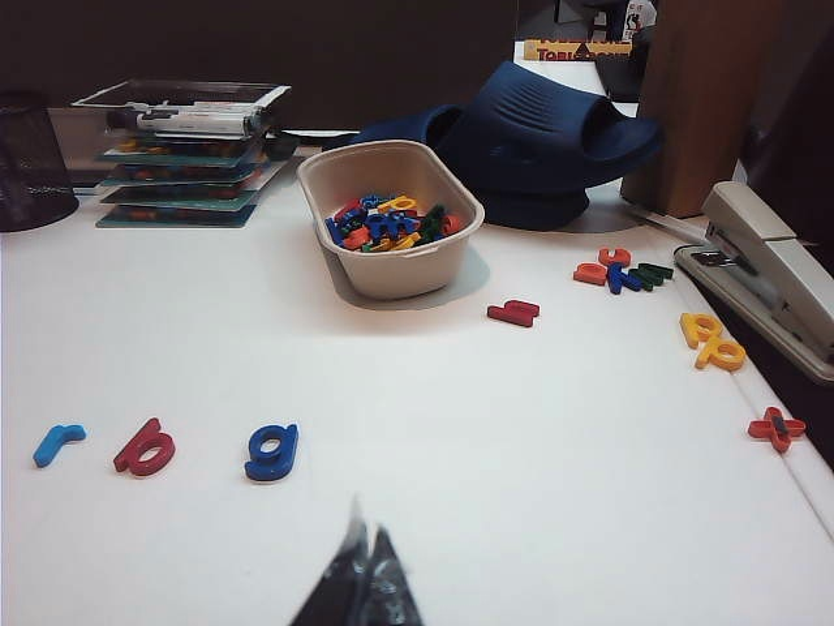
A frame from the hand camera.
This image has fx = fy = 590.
**How far is the stapler from where the fingertips are?
(A) 37 centimeters
(B) 80 centimeters**
(A)

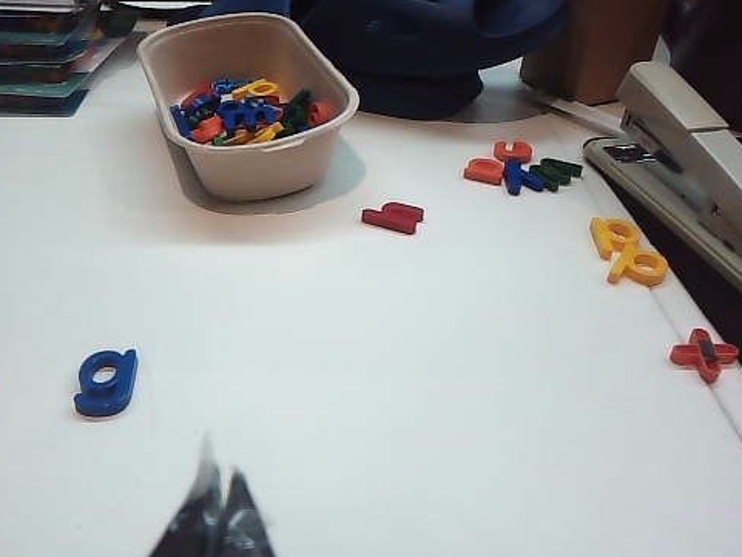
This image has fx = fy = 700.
**How far is the stapler from where the fingertips are?
(A) 37 centimeters
(B) 23 centimeters**
(A)

